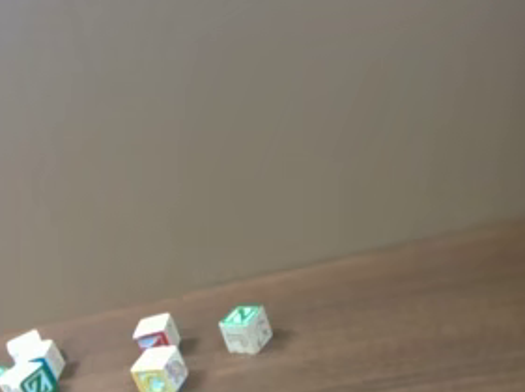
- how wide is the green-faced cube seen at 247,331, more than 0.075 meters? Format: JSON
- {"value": false}
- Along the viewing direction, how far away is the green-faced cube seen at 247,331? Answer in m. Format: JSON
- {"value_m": 0.498}
